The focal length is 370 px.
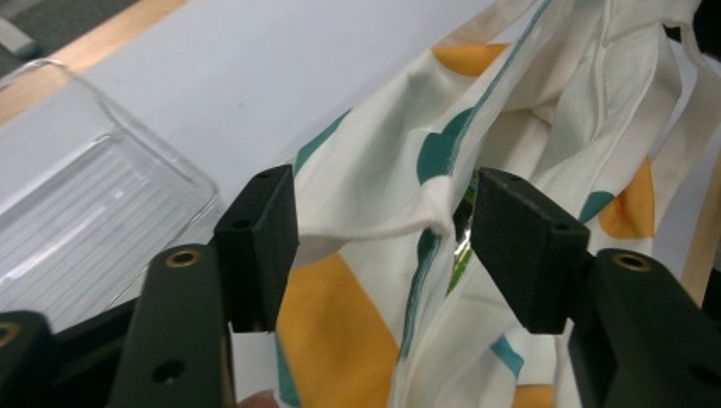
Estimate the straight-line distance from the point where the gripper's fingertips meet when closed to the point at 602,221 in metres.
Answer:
0.22

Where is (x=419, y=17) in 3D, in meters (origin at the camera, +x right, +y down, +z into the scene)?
(0.062, -0.197, 0.387)

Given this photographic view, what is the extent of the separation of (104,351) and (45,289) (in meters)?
0.24

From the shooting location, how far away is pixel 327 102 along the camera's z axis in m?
0.33

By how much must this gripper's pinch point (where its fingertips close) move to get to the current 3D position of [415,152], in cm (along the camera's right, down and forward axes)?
(3.8, -3.6, 17.9)

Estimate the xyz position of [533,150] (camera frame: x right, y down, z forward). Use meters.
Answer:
(0.145, -0.045, 0.309)

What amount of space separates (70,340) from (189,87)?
0.996ft

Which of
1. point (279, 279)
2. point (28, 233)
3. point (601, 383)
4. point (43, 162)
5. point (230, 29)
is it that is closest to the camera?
point (601, 383)

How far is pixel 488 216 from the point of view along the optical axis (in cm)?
10.2

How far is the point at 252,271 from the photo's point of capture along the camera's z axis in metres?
0.08

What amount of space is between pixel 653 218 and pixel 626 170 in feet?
0.14

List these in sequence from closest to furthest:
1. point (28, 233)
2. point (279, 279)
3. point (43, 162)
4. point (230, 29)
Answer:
point (279, 279) → point (28, 233) → point (43, 162) → point (230, 29)

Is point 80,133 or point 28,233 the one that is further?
point 80,133

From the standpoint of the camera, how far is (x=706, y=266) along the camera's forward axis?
11.84 inches

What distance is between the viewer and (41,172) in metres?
0.28

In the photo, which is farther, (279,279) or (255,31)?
(255,31)

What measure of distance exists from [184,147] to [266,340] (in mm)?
167

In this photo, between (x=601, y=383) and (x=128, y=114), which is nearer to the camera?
(x=601, y=383)

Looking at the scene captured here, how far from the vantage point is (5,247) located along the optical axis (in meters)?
0.25

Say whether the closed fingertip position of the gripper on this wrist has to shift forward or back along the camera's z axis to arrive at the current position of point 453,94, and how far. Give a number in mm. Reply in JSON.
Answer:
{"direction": "forward", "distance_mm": 188}

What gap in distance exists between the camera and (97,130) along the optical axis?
0.974 feet

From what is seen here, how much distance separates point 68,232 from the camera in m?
0.26

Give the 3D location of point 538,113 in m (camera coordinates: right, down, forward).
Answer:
(0.149, -0.077, 0.309)

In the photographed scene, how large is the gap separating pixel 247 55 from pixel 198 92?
60 millimetres

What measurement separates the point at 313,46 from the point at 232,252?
1.064ft

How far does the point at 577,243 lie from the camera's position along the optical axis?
7.6 cm

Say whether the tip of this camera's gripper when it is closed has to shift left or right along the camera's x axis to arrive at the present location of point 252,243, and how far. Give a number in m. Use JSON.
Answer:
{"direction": "left", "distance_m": 0.027}
